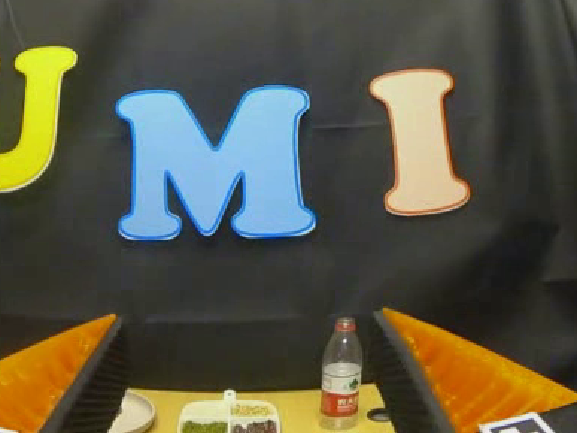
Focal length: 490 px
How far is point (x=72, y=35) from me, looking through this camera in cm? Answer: Depth: 80.2 centimeters.
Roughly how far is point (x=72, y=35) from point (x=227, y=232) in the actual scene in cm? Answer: ~52.8 centimeters
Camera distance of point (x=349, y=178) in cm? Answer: I'd estimate 85.2 centimeters.
